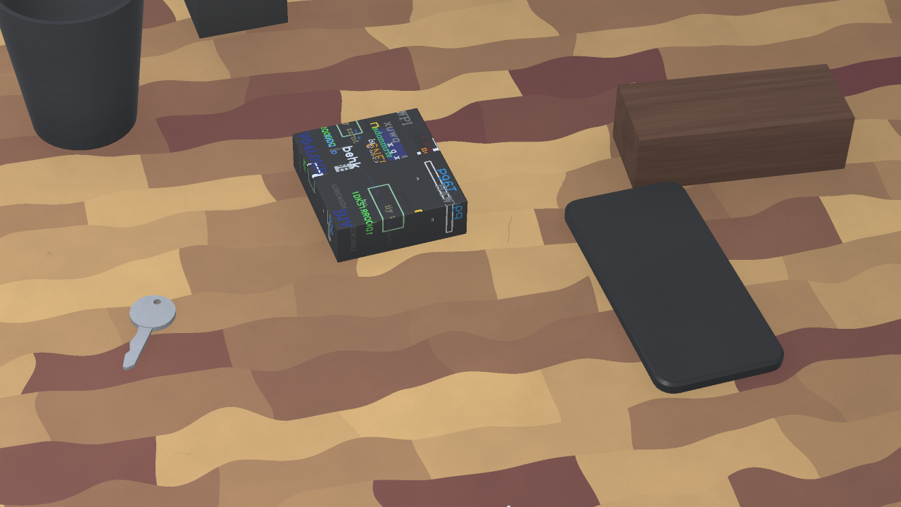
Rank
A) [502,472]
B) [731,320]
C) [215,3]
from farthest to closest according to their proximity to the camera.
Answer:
[215,3], [731,320], [502,472]

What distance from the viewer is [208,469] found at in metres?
0.974

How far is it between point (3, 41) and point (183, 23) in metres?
0.109

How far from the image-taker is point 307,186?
1114 millimetres

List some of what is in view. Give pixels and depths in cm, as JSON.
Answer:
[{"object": "box", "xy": [379, 184], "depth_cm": 109.0}, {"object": "phone", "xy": [673, 288], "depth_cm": 106.1}]

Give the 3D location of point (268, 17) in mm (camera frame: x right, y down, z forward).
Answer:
(-112, -145, 1230)

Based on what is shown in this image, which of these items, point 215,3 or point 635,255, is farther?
point 215,3

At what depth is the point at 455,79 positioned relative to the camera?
1200mm

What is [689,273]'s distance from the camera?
1.070 metres

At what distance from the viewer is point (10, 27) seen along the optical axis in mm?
1083

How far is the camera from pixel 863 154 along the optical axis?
1.158 meters

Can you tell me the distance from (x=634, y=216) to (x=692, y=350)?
10.4cm

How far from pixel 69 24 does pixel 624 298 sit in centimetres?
32.9

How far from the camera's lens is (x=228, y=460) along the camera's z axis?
97.8 centimetres

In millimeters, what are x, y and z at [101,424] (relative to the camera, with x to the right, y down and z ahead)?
(-173, 85, 993)

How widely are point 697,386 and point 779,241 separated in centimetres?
12.6

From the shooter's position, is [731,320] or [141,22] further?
[141,22]

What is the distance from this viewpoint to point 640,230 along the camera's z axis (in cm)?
109.4
